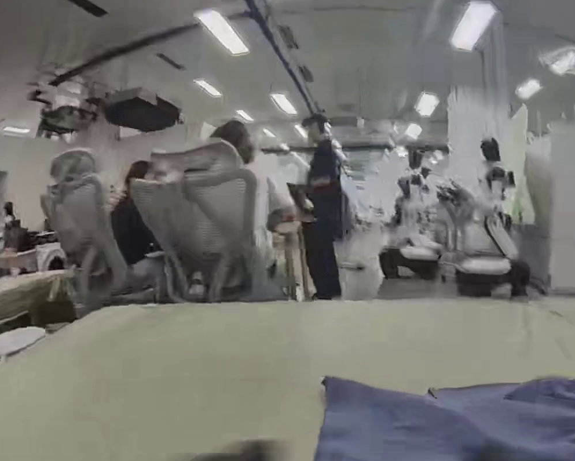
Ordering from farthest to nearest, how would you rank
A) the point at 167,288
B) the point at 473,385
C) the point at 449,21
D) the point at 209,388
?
the point at 449,21, the point at 167,288, the point at 209,388, the point at 473,385

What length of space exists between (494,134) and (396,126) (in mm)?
2859

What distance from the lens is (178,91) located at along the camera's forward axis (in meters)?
7.33

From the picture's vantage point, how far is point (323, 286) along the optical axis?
2.83 meters

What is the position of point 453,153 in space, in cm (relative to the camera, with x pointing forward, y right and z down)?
(546.3, 291.8, -153.5)

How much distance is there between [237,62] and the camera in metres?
6.96

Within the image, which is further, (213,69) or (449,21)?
(213,69)

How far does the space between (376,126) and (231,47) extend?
4396mm

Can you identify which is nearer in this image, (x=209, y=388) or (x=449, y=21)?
(x=209, y=388)

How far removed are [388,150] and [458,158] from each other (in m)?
2.47

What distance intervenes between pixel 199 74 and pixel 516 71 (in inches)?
274.69

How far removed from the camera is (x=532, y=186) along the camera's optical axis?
2.98 meters

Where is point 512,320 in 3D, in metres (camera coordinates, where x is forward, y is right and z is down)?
(0.685, 0.575, 0.214)

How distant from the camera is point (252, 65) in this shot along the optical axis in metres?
6.95

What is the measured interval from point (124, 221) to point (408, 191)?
2.97 m

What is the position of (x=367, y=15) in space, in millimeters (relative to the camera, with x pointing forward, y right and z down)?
(5800, 1281, -4423)

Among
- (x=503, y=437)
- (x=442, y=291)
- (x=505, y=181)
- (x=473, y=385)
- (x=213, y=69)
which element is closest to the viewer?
(x=503, y=437)

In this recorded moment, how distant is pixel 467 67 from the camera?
5.19 meters

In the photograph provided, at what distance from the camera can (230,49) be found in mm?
4622

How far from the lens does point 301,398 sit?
451mm

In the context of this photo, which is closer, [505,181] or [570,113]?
[505,181]

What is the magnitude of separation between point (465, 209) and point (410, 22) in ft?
15.55

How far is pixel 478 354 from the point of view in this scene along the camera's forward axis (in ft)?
1.71
